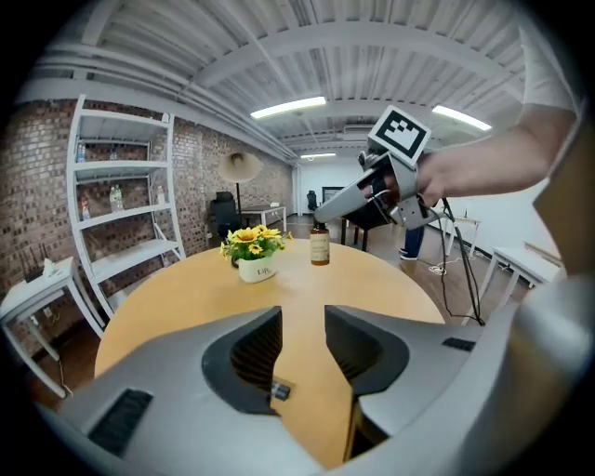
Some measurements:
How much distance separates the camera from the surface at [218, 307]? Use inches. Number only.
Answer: 12.5
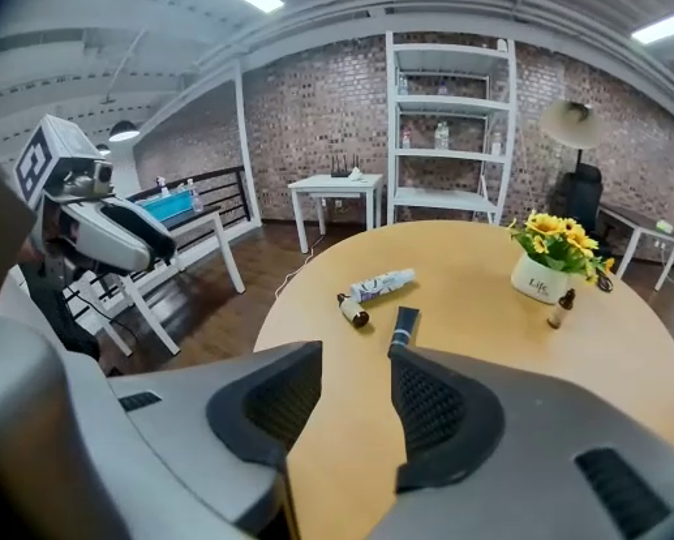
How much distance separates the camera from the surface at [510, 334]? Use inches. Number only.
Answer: 10.3
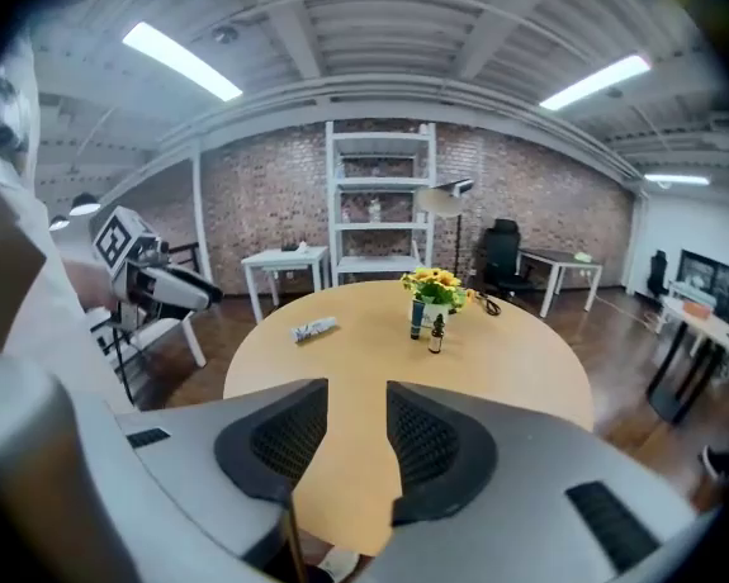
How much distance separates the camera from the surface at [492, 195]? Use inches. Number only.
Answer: 86.2
